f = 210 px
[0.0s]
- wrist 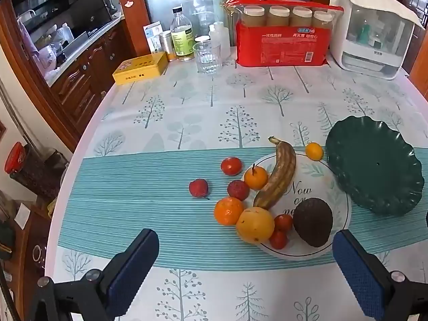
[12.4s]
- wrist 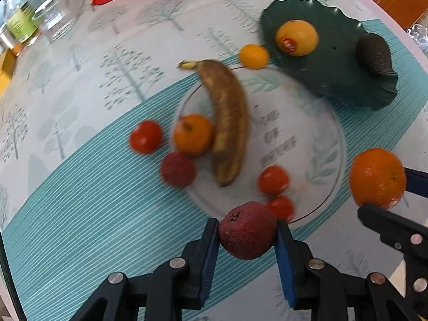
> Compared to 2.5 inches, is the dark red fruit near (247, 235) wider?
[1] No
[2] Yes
1
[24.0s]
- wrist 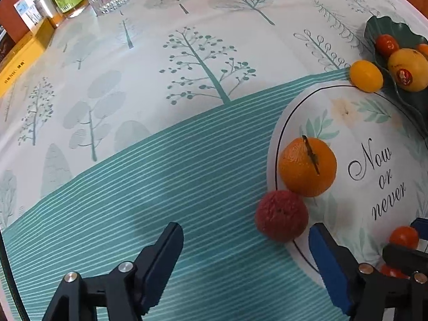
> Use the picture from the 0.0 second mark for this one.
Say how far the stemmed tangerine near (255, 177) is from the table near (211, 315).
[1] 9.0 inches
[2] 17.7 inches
1
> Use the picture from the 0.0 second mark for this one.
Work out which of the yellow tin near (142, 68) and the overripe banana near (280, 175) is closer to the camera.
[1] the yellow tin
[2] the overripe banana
2
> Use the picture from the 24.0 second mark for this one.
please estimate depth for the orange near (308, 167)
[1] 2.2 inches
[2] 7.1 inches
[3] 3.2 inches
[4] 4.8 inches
4
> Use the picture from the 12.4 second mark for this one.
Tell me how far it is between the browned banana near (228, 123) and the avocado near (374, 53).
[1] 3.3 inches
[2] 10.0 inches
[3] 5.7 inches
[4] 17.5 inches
2
